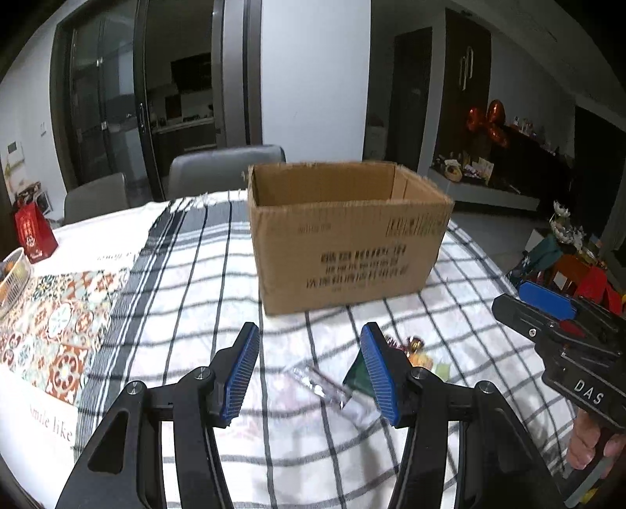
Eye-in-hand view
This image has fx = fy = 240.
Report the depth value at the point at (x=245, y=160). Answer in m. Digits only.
0.63
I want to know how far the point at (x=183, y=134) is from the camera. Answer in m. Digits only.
2.59
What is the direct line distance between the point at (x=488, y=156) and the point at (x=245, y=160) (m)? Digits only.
2.70
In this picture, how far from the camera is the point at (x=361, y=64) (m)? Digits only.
0.95
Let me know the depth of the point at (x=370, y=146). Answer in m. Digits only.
3.11
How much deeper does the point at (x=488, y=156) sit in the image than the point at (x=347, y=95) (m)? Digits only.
0.85
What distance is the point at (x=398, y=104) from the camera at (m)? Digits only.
2.55
